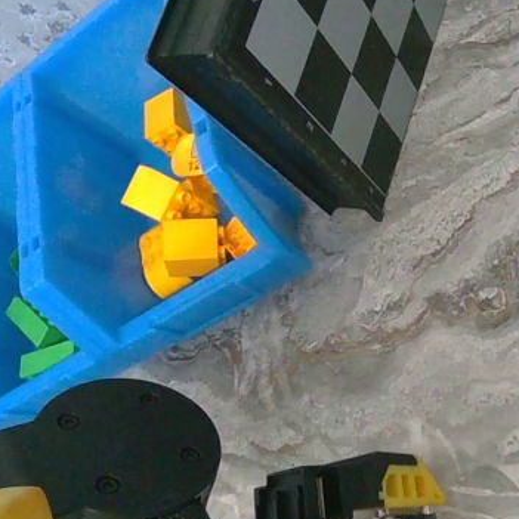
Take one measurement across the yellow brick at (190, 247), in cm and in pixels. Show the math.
Actual size ≈ 4.0 cm
Endpoints: (163, 250), (221, 244)
Size in the image = sqrt((221 - 163)^2 + (250 - 244)^2) = 58 px
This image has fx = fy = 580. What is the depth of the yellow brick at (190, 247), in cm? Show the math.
Distance = focal length * actual size / size in the image = 580 * 4.0 / 58 = 40.0 cm
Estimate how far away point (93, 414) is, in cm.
18.0
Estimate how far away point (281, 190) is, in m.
0.398
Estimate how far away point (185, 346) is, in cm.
43.9
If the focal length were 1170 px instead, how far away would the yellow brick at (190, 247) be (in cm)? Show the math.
Distance = focal length * actual size / size in the image = 1170 * 4.0 / 58 = 80.7 cm
